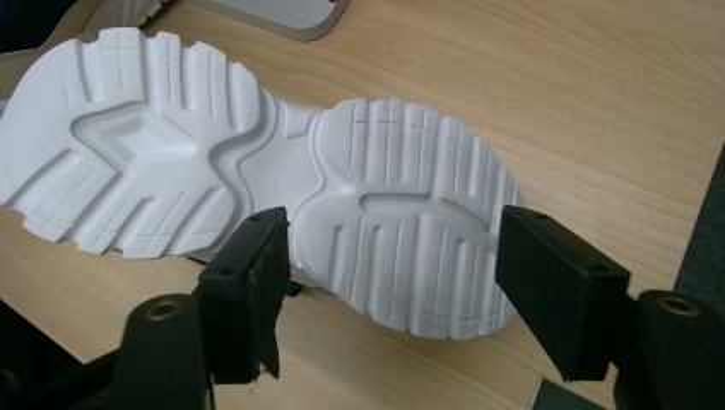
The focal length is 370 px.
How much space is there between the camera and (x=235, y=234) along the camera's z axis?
0.09 metres

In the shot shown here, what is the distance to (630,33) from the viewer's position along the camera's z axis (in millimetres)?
247

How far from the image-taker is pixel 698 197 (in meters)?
0.21

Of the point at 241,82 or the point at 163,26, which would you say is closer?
the point at 241,82

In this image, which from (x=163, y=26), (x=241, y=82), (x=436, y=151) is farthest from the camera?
(x=163, y=26)

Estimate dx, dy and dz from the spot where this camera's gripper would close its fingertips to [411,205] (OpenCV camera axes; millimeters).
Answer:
(12, -6, 45)

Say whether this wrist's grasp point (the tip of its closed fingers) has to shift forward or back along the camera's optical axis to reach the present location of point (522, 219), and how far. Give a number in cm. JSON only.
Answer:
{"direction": "back", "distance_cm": 2.0}

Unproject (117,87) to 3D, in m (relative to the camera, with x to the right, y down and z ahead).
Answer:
(-0.089, -0.042, 0.134)

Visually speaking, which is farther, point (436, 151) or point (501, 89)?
point (501, 89)

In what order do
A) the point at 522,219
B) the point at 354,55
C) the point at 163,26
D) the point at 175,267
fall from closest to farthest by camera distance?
the point at 522,219 → the point at 175,267 → the point at 354,55 → the point at 163,26

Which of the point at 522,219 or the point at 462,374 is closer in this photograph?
the point at 522,219

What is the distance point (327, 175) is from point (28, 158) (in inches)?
4.04

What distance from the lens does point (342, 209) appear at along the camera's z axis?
0.15 m

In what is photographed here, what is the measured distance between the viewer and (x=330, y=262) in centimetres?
14.1

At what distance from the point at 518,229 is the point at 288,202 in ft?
0.29

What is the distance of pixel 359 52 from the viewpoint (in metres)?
0.27

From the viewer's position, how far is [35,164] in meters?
0.12

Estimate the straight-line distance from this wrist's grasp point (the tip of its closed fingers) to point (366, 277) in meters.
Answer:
0.04

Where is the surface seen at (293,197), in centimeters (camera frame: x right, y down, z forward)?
(-2.7, -0.3, 14.9)

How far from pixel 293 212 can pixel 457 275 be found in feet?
0.24

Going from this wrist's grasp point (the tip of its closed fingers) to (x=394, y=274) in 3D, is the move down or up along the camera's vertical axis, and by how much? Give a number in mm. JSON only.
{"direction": "down", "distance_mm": 21}

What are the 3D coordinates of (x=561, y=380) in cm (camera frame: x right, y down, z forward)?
(10.2, 9.0, 18.9)

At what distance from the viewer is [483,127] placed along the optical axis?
0.783ft

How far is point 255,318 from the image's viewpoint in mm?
71

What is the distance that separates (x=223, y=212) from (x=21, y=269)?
8.45 inches

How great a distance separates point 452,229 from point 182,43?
0.13 meters

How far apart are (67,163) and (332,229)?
0.311 feet
